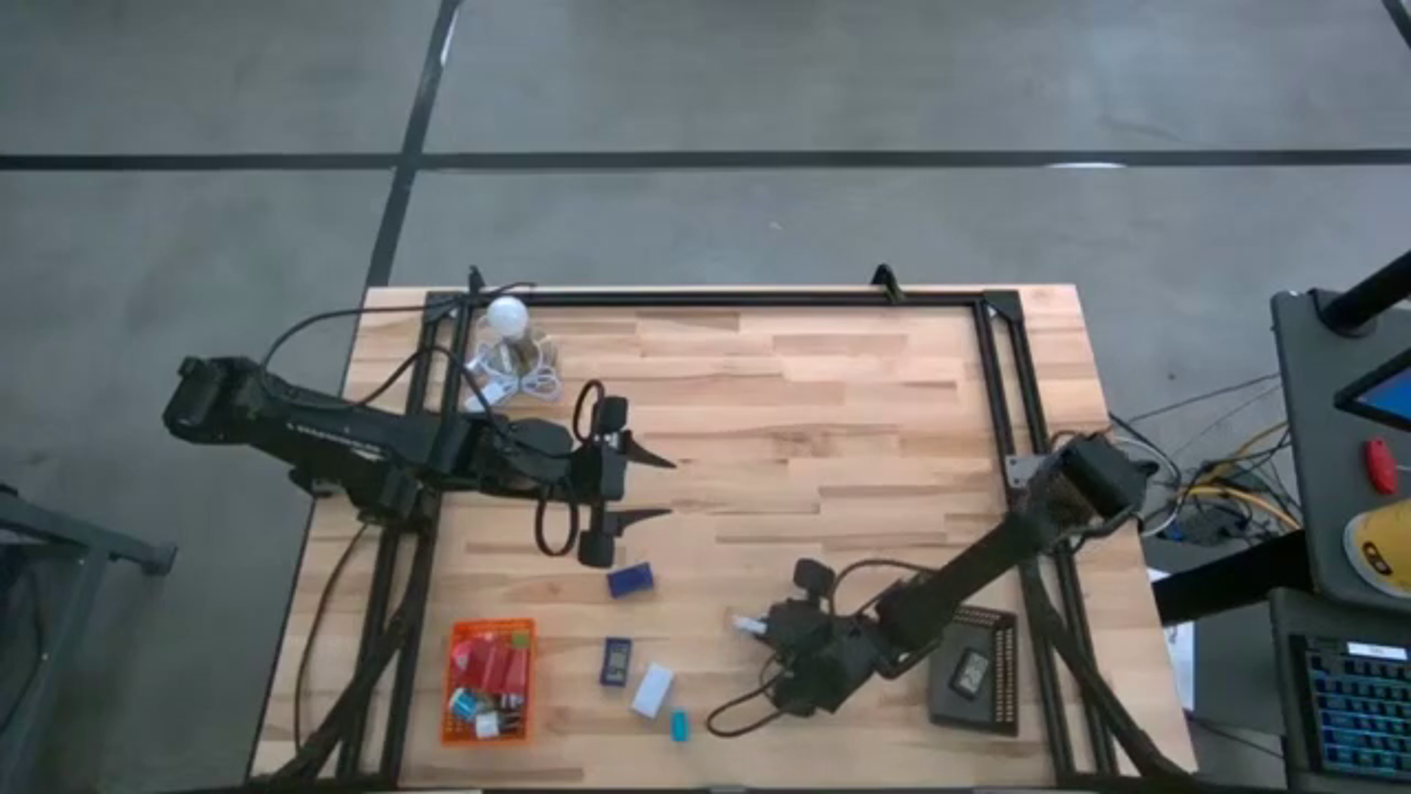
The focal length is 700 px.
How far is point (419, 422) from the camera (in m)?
0.702
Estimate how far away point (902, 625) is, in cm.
76.0
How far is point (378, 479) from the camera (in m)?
0.887
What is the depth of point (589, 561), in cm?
74.3
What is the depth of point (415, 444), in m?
0.693
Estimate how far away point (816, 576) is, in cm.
90.3
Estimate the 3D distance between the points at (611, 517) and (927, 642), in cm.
36.2
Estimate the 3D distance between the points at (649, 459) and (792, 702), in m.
0.338
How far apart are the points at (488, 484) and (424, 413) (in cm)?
9.6
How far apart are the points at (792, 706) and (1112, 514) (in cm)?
41.8
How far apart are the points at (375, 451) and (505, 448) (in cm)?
15.5
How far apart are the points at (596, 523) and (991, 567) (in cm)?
41.0
